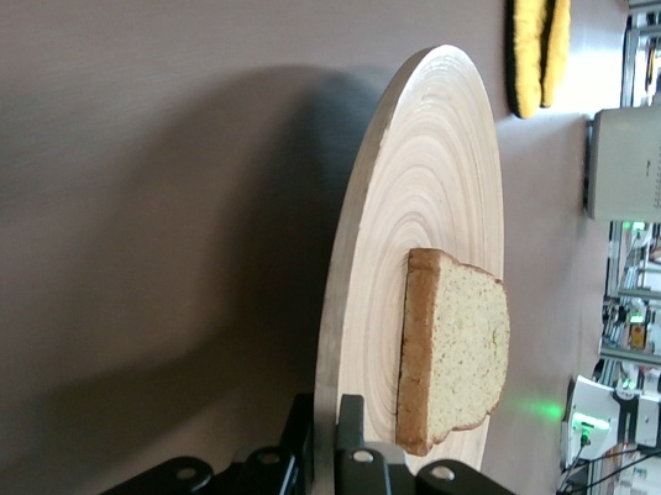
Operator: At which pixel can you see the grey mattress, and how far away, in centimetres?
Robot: grey mattress not found
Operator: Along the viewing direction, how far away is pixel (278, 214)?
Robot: 22.7 cm
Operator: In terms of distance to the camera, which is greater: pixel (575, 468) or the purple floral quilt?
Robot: not found
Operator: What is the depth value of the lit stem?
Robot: not in view
